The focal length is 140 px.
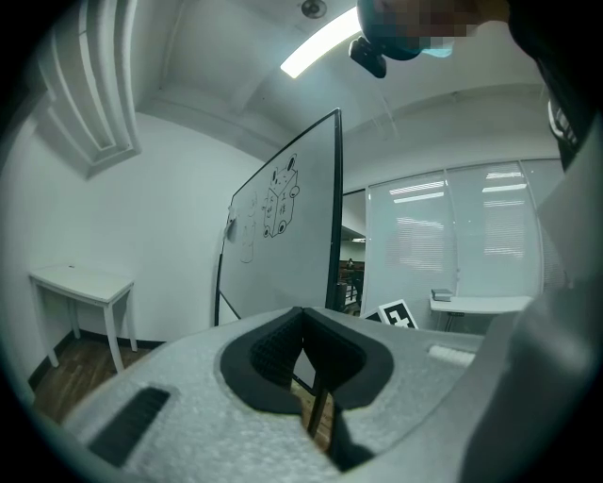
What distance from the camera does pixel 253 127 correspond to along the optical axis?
1.900 m

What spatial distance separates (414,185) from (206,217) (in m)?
2.634

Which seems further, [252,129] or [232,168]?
[252,129]

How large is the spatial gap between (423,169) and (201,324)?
3.395 m

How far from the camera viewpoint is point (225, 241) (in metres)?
1.218

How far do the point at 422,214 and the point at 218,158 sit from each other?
2.651 meters

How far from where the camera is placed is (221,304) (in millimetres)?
1486

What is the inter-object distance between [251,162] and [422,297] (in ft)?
9.165

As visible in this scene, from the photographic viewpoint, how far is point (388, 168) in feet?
5.984

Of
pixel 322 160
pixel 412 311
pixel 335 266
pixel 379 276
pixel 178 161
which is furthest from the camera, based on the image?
pixel 379 276

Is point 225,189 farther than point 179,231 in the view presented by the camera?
Yes

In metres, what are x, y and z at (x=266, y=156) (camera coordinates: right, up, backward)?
(-0.559, 1.326, -2.060)

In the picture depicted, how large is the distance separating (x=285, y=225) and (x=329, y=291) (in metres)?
0.280

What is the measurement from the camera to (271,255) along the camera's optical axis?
0.535 metres

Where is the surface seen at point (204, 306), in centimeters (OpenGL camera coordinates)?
(-109.7, -76.9, -135.6)

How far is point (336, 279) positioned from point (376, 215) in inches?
76.71

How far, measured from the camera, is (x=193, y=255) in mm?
1317

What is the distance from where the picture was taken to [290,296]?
40.8cm

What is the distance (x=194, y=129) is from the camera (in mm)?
1296

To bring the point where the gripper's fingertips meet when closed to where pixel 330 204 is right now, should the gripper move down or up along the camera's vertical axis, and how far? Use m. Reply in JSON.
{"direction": "up", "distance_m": 0.143}

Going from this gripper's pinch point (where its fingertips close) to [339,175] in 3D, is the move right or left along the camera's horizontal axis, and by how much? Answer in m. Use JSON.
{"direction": "right", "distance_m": 0.094}

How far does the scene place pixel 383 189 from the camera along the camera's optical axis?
1.880 m

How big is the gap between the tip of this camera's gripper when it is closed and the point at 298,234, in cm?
33.2

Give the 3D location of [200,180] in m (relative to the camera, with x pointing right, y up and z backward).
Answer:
(-1.149, 0.664, -1.359)

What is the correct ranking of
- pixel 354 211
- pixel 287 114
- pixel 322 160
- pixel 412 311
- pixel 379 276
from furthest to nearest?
1. pixel 354 211
2. pixel 287 114
3. pixel 379 276
4. pixel 412 311
5. pixel 322 160

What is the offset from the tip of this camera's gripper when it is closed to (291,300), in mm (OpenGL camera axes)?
(-36, -130, -292)

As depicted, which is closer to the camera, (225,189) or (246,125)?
(225,189)
